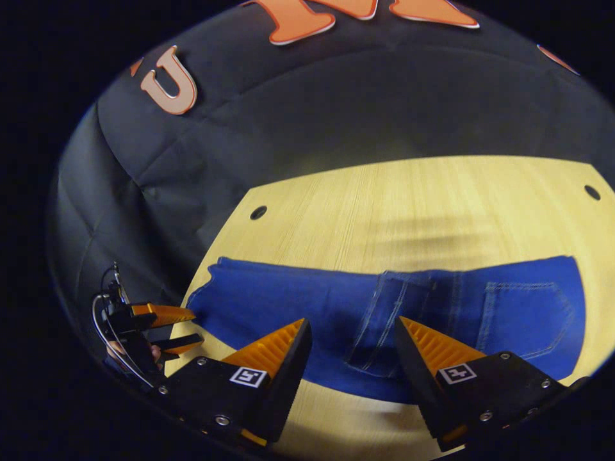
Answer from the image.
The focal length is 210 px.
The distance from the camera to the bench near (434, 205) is 30.9 centimeters.
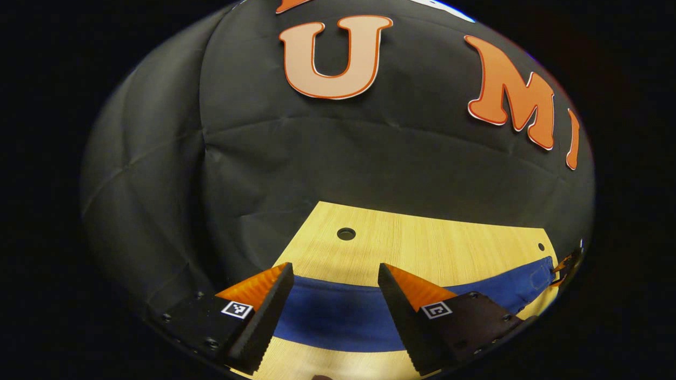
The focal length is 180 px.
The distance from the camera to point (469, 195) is 43.6 centimeters.
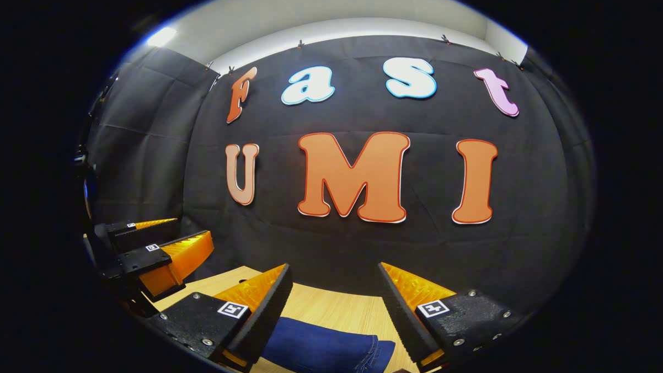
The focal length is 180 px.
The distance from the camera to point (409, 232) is 48.8 centimeters.
